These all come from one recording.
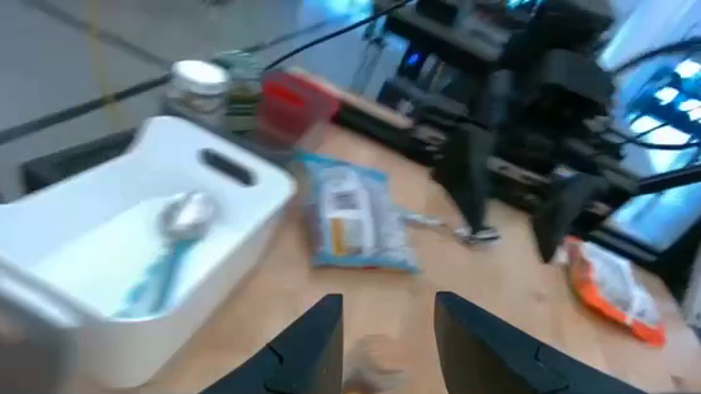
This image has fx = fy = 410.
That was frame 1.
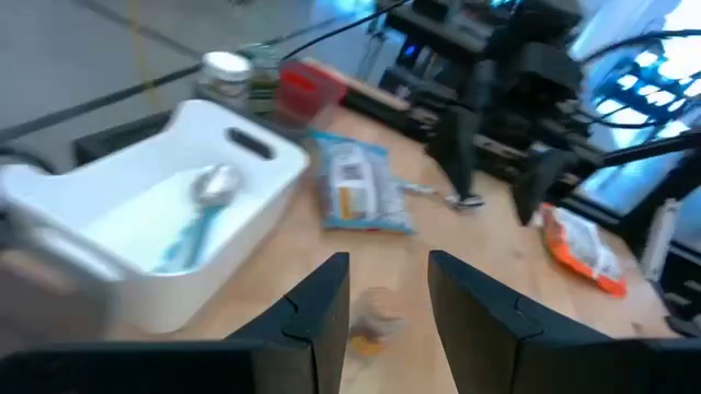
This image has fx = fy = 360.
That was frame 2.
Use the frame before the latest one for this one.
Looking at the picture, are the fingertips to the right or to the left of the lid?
right
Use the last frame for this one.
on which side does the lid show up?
left
